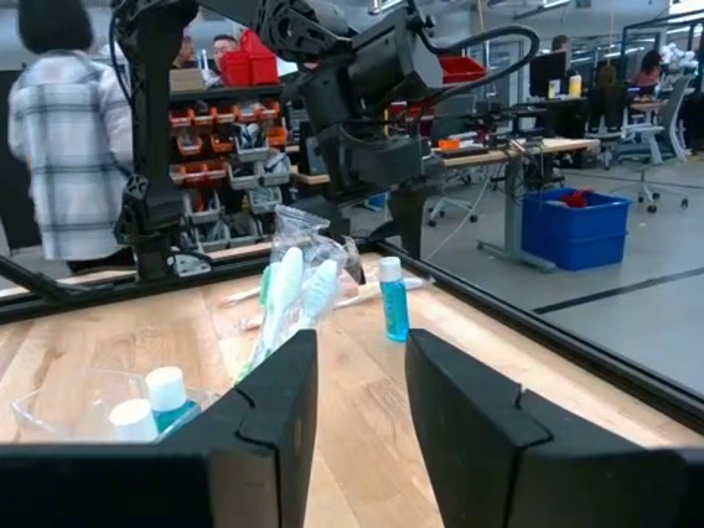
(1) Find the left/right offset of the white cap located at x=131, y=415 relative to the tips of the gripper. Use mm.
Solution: left: 110
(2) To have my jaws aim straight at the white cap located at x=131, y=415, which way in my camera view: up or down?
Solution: down
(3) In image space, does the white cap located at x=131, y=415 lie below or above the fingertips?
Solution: below
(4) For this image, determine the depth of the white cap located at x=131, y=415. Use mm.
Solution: 254
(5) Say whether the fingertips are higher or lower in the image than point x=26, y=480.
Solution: higher
